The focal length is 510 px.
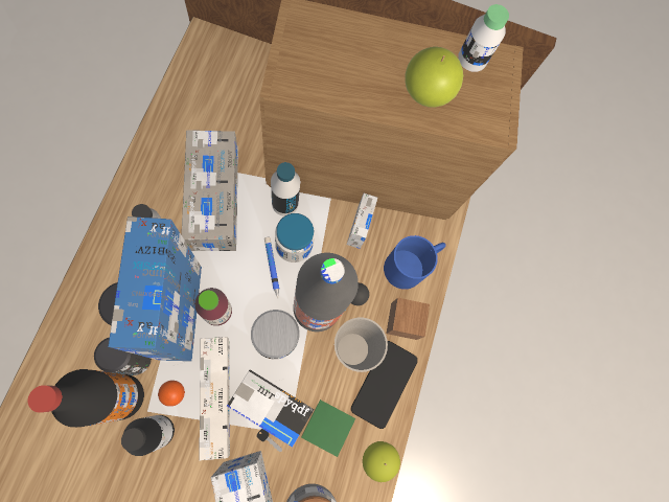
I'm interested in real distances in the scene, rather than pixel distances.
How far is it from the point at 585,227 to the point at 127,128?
1705mm

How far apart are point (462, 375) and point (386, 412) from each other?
87.4cm

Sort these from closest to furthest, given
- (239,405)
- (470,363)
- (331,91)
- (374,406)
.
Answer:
(331,91), (239,405), (374,406), (470,363)

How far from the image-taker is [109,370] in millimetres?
768

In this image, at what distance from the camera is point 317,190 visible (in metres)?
0.990

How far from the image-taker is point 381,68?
0.743 metres

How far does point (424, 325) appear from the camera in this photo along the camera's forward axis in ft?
2.976

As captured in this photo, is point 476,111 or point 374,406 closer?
point 476,111

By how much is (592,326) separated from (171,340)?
1566 mm

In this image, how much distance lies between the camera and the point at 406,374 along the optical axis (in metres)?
0.931

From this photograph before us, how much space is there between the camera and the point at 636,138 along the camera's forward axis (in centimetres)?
202.6

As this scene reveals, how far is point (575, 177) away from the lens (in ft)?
6.400

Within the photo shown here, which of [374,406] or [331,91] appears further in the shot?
[374,406]

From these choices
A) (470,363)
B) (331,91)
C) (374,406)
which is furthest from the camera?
(470,363)

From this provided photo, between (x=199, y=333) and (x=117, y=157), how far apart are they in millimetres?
1107

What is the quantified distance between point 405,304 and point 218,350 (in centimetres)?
33.3

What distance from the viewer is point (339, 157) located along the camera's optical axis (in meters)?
0.840

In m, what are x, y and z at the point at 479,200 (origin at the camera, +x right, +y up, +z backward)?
(0.535, 0.187, -1.884)

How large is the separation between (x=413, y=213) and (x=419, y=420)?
2.935 feet

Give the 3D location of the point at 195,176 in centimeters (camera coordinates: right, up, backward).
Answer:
(-24.6, 13.3, -91.9)

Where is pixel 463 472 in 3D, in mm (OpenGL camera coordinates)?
(412, -704, -1626)

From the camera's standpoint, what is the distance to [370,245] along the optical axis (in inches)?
39.33

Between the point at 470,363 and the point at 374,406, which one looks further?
the point at 470,363
